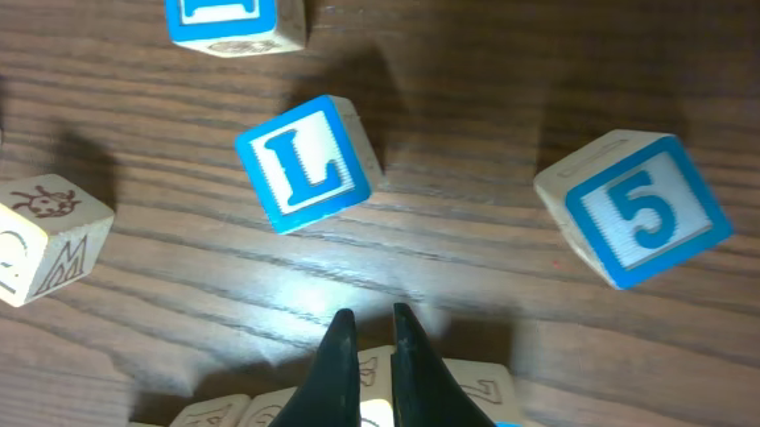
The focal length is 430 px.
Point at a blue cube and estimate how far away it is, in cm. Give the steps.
Location: (306, 154)
Endpoints: (287, 113), (334, 213)
Span in pixels = sqrt((334 - 287)^2 + (213 - 113)^2) = 110 px
Actual span ≈ 2.9 cm
Distance = focal length * actual span / span in pixels = 430 * 2.9 / 110 = 11.3 cm
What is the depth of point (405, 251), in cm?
14.6
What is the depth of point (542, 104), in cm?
13.2
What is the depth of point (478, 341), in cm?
14.7
